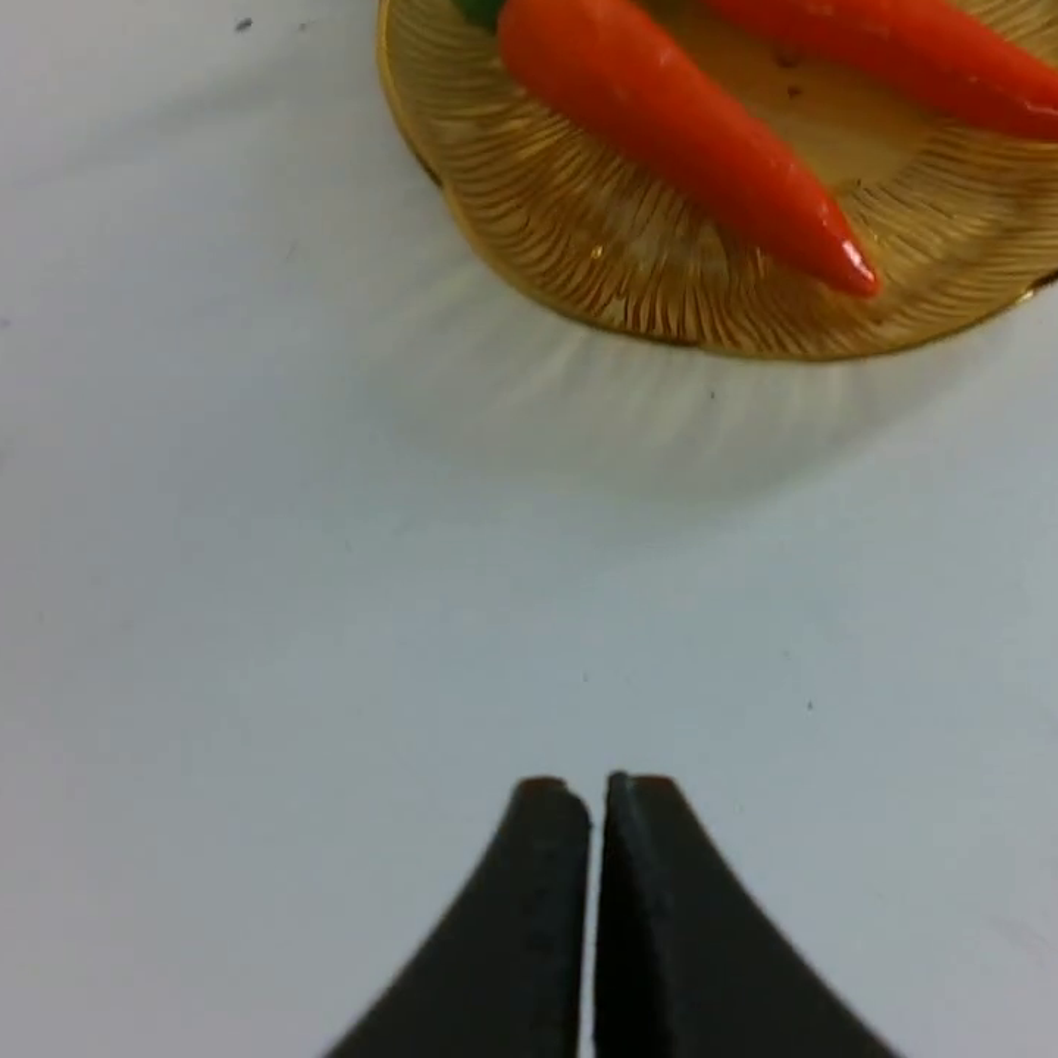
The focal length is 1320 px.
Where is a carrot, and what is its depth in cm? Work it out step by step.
Position in the image: (598, 63)
Edge pixels: (648, 171), (710, 80)
Span in pixels = sqrt((710 - 648)^2 + (171 - 80)^2) = 110 px
Real span ≈ 3.1 cm
Depth = focal length * real span / span in pixels = 1320 * 3.1 / 110 = 37.2 cm
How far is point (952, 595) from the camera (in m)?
0.375
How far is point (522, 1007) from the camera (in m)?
0.079
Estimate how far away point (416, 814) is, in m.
0.375
